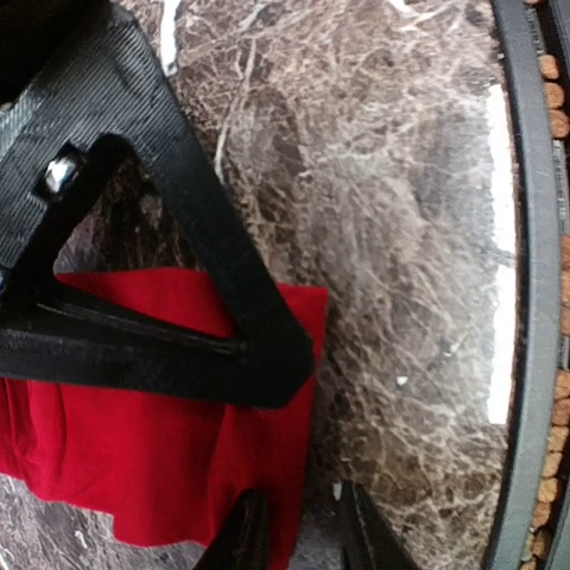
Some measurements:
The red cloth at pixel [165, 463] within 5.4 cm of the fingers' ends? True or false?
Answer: true
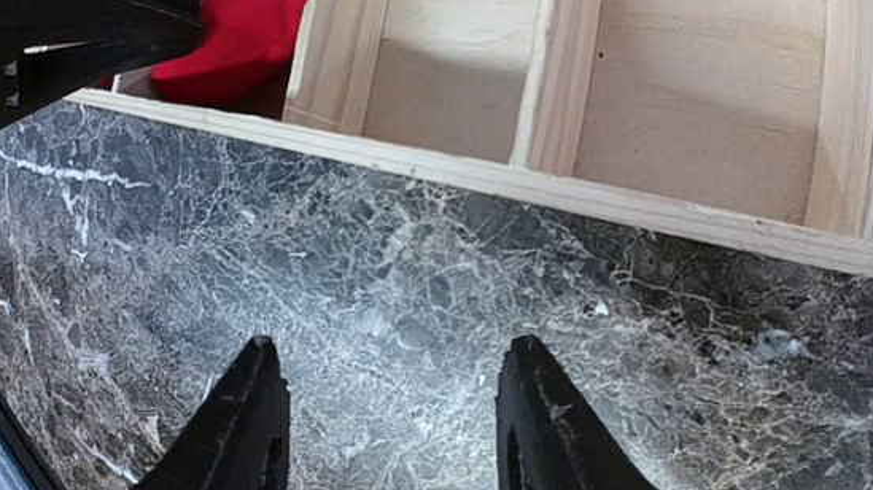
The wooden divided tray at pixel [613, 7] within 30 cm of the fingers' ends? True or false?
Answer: true
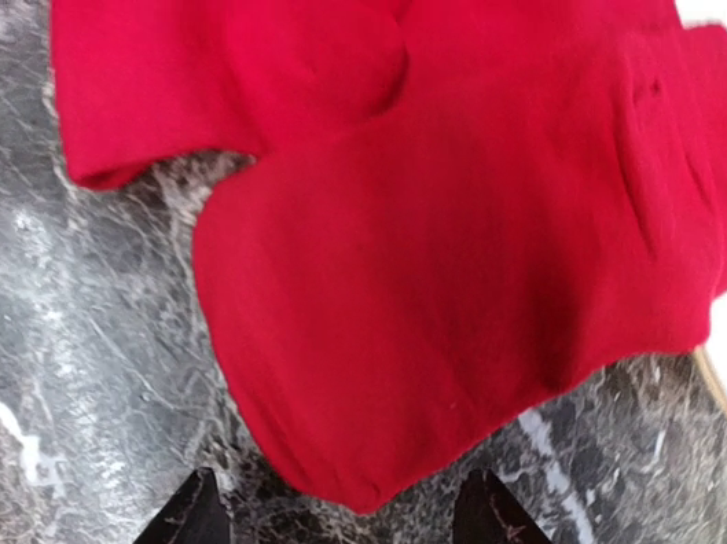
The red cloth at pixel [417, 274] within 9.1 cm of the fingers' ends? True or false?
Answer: true
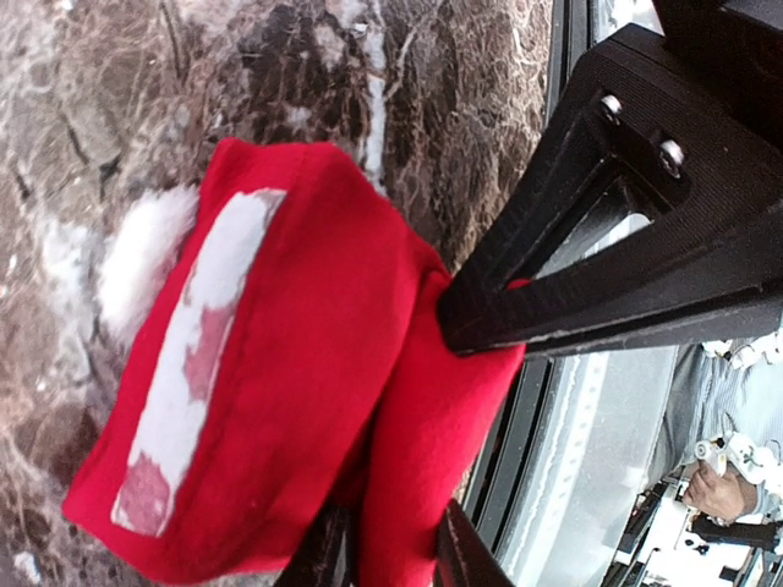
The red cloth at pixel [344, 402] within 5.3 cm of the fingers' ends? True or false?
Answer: true
